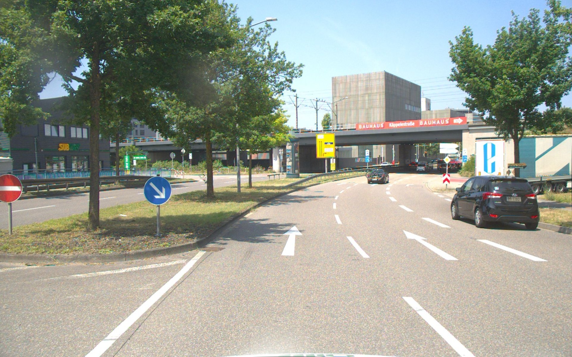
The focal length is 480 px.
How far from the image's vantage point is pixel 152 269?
7.81 metres

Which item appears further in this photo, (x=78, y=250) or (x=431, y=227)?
(x=431, y=227)

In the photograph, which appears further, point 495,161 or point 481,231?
point 495,161

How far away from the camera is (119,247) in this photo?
8789 mm

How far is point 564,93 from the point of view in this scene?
19.9m

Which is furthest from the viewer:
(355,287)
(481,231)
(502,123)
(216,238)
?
(502,123)

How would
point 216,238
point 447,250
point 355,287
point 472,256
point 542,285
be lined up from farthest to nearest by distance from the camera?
point 216,238
point 447,250
point 472,256
point 542,285
point 355,287

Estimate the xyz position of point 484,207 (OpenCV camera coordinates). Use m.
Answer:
(6.01, 0.93, 14.89)

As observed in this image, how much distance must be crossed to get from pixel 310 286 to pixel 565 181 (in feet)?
112

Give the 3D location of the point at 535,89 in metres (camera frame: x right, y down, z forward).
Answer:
(9.65, -3.24, 18.94)

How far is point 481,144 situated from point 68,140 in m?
38.9

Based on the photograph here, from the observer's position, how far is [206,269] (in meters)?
7.85

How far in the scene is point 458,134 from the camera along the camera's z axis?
71678 millimetres

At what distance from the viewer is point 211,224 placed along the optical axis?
42.8 ft

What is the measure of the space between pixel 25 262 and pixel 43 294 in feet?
8.13

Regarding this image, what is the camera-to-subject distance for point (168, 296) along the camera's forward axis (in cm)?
621

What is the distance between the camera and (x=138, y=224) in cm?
1333

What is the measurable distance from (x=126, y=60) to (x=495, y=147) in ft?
92.2

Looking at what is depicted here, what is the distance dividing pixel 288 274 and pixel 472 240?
6.23 m

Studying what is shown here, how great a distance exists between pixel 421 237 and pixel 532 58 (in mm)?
10476

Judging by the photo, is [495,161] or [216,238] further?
[495,161]

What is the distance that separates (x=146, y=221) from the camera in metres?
14.4

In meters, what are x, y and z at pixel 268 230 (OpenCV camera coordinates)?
(-0.60, 1.42, 12.99)
